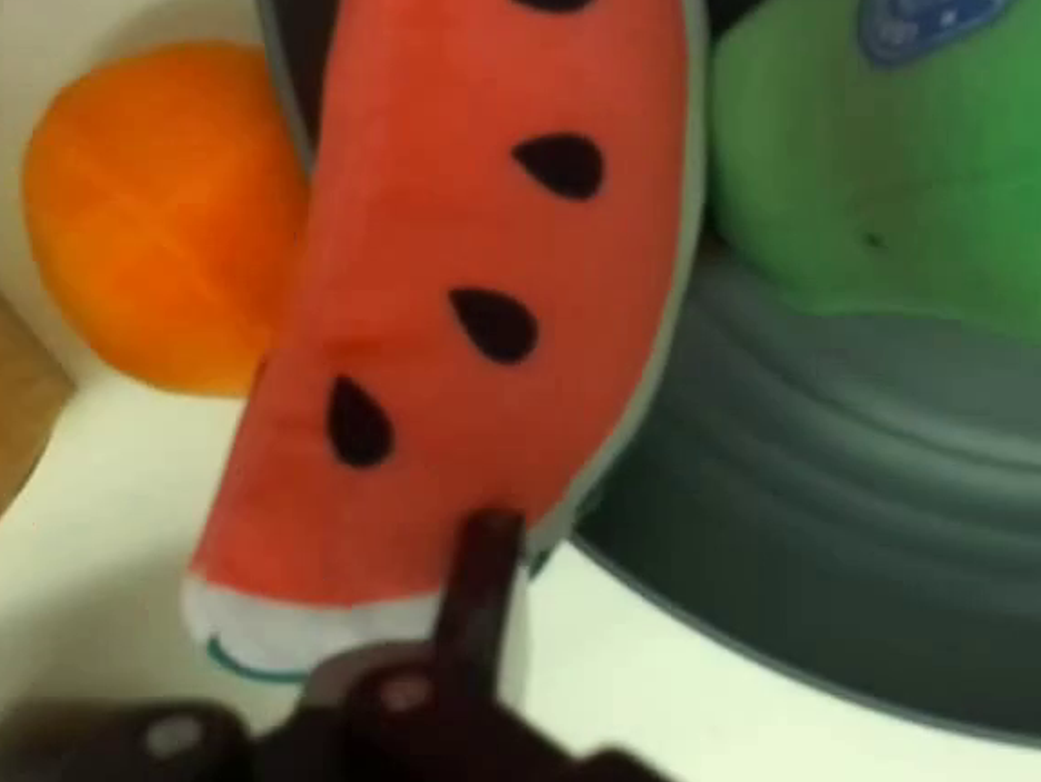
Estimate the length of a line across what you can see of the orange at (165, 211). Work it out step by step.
Actual span ~ 5.2 cm
Opposite edges: (165, 44), (165, 389)
Span in the image = 389 - 44 = 345 px
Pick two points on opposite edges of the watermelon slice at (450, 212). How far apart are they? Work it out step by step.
Actual span ~ 4.9 cm
Opposite edges: (310, 184), (690, 261)
Span in the image = sqrt((690 - 310)**2 + (261 - 184)**2) = 388 px
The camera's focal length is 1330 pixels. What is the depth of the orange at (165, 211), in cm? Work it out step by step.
Distance = focal length * actual span / span in the image = 1330 * 5.2 / 345 = 20.0 cm
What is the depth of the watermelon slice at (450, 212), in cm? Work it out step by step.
Distance = focal length * actual span / span in the image = 1330 * 4.9 / 388 = 16.8 cm
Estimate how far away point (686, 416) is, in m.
0.221
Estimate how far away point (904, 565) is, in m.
0.224
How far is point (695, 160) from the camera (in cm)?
17.4
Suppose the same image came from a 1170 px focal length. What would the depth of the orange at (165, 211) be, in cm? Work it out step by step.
Distance = focal length * actual span / span in the image = 1170 * 5.2 / 345 = 17.6 cm
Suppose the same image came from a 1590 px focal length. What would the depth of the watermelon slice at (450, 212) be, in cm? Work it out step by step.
Distance = focal length * actual span / span in the image = 1590 * 4.9 / 388 = 20.1 cm
